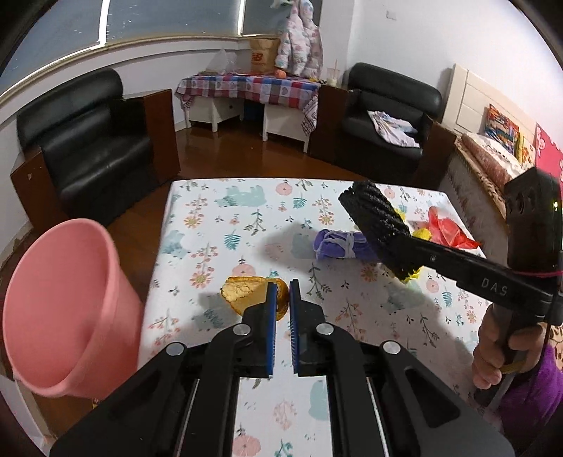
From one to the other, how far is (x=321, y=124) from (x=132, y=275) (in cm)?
133.7

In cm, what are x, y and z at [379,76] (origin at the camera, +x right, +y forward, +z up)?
(77.0, 127.4, 123.6)

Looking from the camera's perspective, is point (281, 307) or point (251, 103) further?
point (251, 103)

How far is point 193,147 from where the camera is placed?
1494mm

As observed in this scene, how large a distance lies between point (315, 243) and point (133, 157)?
38.94 inches

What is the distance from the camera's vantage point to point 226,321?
0.18 m

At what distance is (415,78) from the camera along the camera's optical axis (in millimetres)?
1227

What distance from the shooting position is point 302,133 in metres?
1.45

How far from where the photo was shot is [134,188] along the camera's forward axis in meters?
0.90

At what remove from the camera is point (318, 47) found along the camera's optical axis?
1.28m

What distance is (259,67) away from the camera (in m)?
1.43

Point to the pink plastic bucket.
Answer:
(60, 299)

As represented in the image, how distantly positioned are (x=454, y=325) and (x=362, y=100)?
1.68 m

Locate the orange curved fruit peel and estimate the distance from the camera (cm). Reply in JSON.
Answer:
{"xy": [243, 294], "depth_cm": 14.0}

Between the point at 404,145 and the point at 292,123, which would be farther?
the point at 292,123

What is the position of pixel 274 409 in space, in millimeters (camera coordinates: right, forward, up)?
(-6, 126, -137)

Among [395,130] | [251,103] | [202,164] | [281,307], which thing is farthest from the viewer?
[251,103]

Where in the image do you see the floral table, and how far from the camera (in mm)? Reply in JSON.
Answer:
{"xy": [218, 225], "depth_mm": 254}

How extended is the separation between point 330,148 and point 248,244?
4.279 ft

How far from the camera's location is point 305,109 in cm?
125.1
